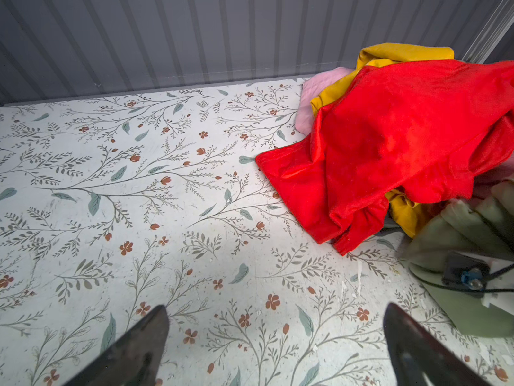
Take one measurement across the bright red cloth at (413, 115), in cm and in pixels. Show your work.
Physical size ≈ 17.1 cm
Edge pixels: (386, 66), (458, 196)
Size in the image = √((458 - 386)² + (196 - 66)²) = 149 px
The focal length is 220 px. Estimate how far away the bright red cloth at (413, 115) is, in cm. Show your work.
Distance from the camera = focal length · physical size / size in the image = 220 · 17.1 / 149 = 25.2 cm
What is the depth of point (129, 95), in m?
0.45
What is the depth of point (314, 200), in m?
0.30
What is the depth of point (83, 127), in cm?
39.1
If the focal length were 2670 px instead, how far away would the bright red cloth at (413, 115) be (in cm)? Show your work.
Distance from the camera = focal length · physical size / size in the image = 2670 · 17.1 / 149 = 306.4 cm
